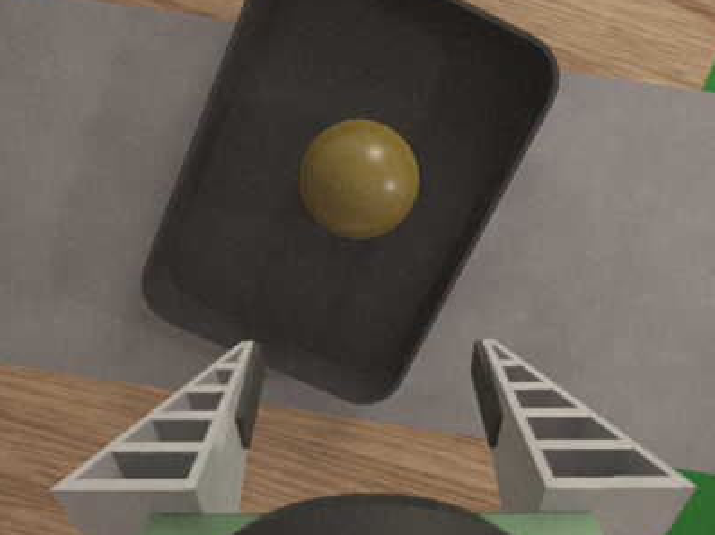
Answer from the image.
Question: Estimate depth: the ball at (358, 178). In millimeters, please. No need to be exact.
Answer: About 236 mm from the camera.

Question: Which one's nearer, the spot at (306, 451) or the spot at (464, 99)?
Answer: The nearer one is the spot at (464, 99).

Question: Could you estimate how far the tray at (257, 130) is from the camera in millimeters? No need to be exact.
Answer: The camera is 295 mm from the tray at (257, 130).

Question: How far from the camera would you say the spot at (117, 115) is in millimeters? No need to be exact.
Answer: Roughly 299 mm from the viewpoint.

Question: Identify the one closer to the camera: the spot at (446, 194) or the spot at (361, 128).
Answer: The spot at (361, 128) is closer.

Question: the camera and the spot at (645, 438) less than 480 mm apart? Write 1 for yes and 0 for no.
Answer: 1

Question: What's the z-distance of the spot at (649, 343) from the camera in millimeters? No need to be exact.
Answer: It's 329 mm away.

